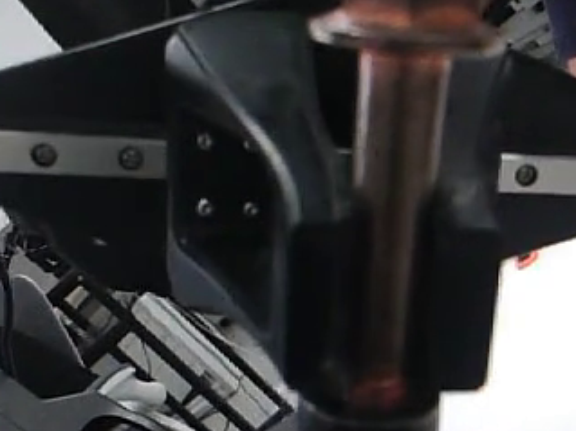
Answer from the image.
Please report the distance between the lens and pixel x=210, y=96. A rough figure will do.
The z-distance from the camera to pixel x=210, y=96 is 130 millimetres.
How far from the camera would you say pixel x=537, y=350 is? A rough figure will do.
The estimated depth of pixel x=537, y=350 from the camera is 545 millimetres.
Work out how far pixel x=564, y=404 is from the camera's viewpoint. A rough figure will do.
Pixel x=564, y=404 lies at roughly 479 millimetres from the camera.
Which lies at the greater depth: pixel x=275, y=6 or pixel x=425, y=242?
Between pixel x=275, y=6 and pixel x=425, y=242, the greater distance from the camera belongs to pixel x=275, y=6.
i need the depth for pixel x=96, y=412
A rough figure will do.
The picture puts pixel x=96, y=412 at a depth of 507 millimetres.
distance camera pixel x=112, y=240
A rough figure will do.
The depth of pixel x=112, y=240 is 172 millimetres.
